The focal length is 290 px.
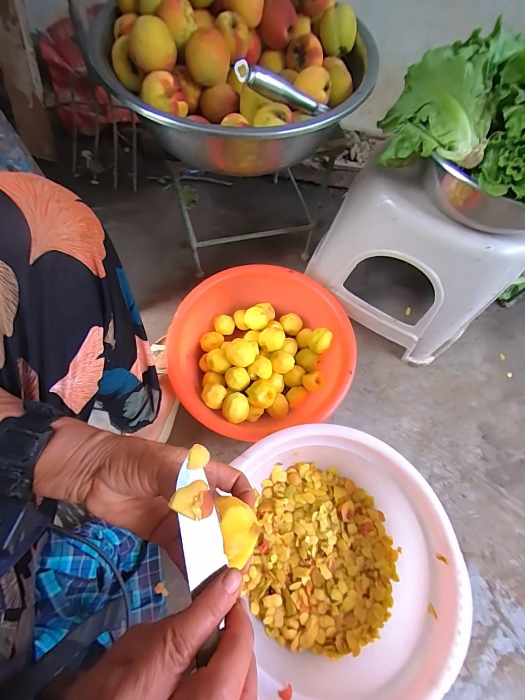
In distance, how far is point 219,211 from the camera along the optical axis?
0.815 meters

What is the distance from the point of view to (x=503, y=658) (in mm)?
486

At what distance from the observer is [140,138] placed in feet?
2.761

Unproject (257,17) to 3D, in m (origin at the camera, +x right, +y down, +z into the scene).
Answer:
(-0.007, -0.447, 0.397)

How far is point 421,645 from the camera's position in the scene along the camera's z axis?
40.7 centimetres

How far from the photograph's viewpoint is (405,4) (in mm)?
680

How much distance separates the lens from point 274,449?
486mm

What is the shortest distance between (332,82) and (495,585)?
0.840 m

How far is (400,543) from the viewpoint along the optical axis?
515 mm

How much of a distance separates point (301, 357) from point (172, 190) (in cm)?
61.3

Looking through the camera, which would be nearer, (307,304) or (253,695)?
(253,695)

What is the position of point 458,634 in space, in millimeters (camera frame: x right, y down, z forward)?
(255, 370, 383)

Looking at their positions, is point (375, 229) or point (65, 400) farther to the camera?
point (375, 229)

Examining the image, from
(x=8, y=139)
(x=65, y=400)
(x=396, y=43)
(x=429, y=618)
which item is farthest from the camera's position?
(x=396, y=43)

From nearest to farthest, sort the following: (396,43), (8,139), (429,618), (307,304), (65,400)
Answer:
(65,400)
(8,139)
(429,618)
(307,304)
(396,43)

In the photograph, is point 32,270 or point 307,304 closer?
point 32,270

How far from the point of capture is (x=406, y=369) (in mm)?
684

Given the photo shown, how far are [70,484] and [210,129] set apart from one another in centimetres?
38.1

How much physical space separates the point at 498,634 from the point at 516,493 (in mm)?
240

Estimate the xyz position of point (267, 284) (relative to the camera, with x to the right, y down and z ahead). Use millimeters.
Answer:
(12, -145, 654)

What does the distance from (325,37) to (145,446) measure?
0.595 metres

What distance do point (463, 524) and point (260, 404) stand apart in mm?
450

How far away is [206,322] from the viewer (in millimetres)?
654
